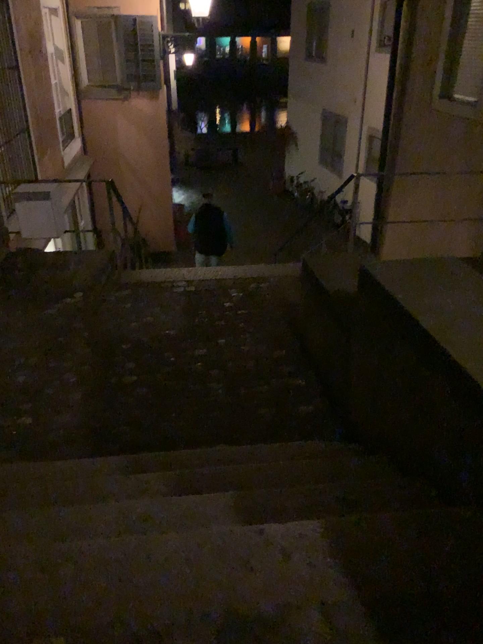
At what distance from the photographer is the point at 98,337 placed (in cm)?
396

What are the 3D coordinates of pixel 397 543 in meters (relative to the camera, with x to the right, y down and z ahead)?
(0.47, 0.68, 1.58)

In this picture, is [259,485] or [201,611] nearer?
[201,611]

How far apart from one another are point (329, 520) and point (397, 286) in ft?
3.56

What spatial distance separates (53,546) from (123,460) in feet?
2.80

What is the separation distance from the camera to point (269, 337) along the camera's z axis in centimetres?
391

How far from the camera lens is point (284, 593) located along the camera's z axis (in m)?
1.43

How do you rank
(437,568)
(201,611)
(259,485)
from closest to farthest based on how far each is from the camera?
(201,611) < (437,568) < (259,485)

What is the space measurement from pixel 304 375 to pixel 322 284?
0.62 metres

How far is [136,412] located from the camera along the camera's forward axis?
3.16m

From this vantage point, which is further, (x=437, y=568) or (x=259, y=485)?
(x=259, y=485)

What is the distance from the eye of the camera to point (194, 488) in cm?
209

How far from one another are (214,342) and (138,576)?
2.44 metres

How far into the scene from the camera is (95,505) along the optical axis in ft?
6.46

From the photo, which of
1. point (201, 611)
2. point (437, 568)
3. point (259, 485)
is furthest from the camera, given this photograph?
point (259, 485)

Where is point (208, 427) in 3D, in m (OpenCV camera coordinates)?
(-0.18, 0.64, 3.03)

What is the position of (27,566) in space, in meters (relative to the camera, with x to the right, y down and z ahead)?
(-0.61, 0.72, 1.54)

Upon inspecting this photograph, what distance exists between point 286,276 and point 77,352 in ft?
6.82

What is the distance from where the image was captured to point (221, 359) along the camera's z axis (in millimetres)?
3652

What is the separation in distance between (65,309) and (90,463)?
7.21 feet

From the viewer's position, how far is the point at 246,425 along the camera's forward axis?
9.93ft

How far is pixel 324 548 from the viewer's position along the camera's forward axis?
1556mm
